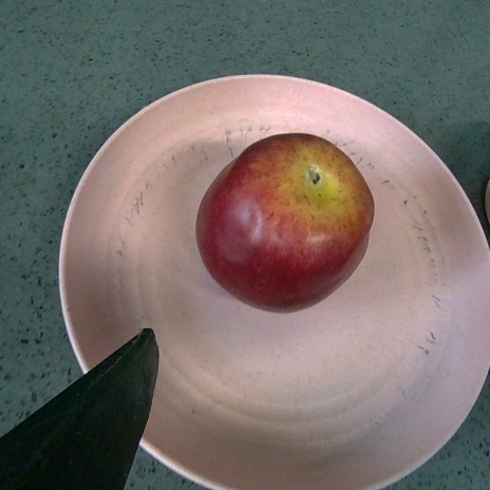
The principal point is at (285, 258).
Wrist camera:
What are the components, in inches, of the vector that starts at the fingertips and ends at the apple? Use camera axes x right, y down, z forward.
Answer: [-0.4, -1.5, 2.5]
